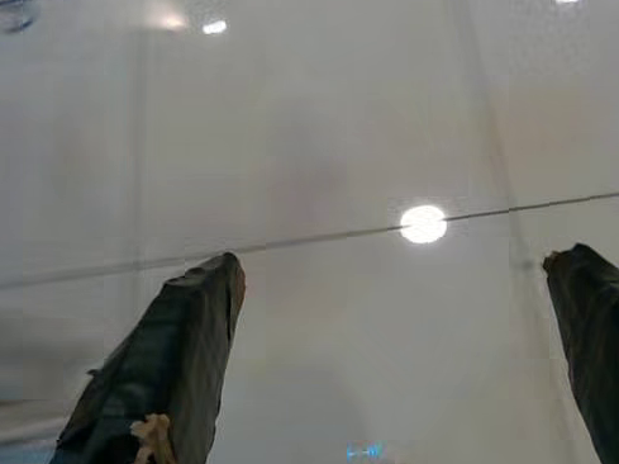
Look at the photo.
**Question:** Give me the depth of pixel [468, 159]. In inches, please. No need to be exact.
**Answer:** It's about 30 inches away.

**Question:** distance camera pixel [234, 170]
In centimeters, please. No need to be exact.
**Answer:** Estimated at 83 centimeters.

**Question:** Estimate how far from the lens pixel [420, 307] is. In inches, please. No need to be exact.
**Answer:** 29 inches, roughly.

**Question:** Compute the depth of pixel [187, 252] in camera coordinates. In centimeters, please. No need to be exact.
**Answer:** Maybe 81 centimeters.

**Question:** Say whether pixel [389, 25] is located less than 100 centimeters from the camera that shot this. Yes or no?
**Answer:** yes

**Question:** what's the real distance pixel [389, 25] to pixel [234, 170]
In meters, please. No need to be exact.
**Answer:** I'd say 0.36 meters.

